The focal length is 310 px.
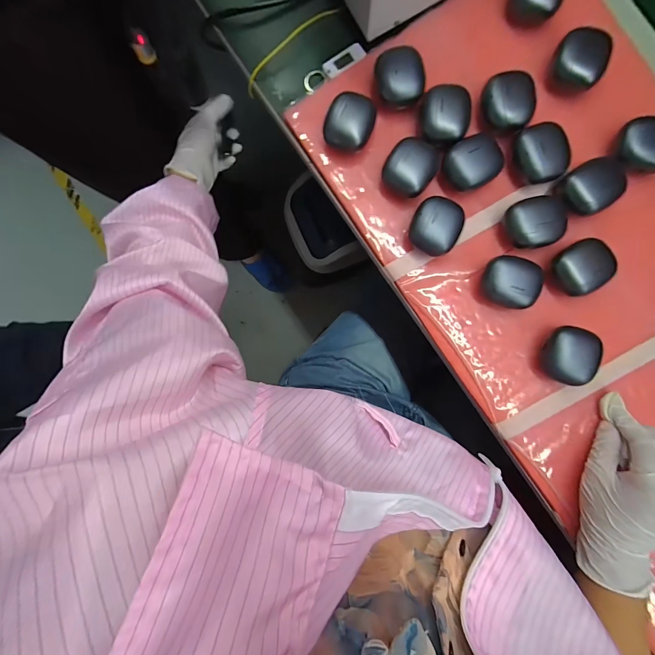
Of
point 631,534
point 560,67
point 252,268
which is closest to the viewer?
point 631,534

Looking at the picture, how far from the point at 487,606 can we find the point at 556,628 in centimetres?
4.2

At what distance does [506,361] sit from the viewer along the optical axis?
334 millimetres

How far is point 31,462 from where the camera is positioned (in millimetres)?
137

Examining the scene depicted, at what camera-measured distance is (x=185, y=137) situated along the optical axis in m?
0.419

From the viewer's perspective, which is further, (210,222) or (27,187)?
(27,187)

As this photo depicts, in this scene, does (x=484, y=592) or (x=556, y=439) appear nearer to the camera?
(x=484, y=592)

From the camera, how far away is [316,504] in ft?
0.437

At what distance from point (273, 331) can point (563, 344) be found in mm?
893

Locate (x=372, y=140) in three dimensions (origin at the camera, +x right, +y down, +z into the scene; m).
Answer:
(0.050, -0.209, 0.351)

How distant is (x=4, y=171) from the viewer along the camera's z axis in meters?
1.301

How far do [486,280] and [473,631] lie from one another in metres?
0.277

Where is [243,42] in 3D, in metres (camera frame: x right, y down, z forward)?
(-0.100, -0.337, 0.370)

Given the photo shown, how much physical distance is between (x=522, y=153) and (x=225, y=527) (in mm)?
393

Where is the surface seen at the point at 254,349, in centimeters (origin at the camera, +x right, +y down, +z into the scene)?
(-25.7, 7.8, 110.4)

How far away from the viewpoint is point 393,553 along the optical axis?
20.4cm

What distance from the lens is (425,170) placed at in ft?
1.038

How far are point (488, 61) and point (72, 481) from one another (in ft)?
1.644

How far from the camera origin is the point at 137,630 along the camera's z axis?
0.101 meters

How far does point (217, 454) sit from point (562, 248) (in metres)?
0.365

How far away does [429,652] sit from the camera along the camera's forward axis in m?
0.146

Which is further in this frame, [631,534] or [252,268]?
[252,268]

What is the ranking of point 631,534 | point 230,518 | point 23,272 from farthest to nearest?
point 23,272 > point 631,534 > point 230,518
